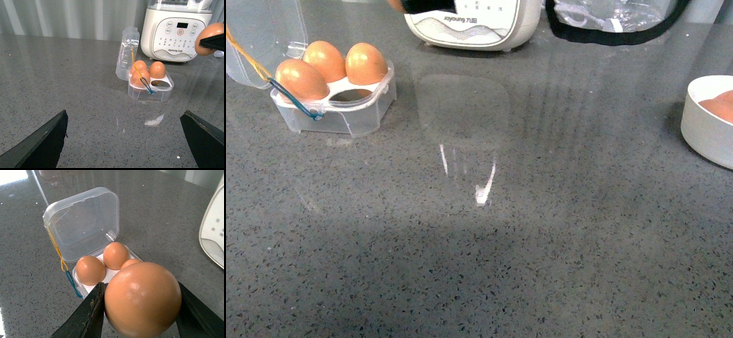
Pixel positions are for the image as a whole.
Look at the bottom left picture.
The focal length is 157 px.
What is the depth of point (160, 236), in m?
0.345
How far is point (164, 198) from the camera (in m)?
0.461
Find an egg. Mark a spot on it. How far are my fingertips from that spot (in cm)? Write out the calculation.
Where the fingertips would meet: at (135, 287), depth ~ 10.0 cm
Egg: at (143, 299), depth ~ 7.4 cm
Forward = object depth - fingertip depth = 7.4 - 10.0 = -2.6 cm
Right of the fingertips ~ 0.2 cm
Down from the fingertips ~ 0.0 cm
Total distance = sqrt(forward**2 + right**2 + down**2) = sqrt((-2.6)**2 + 0.2**2 + 0.0**2) = 2.6 cm
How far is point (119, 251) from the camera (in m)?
0.240
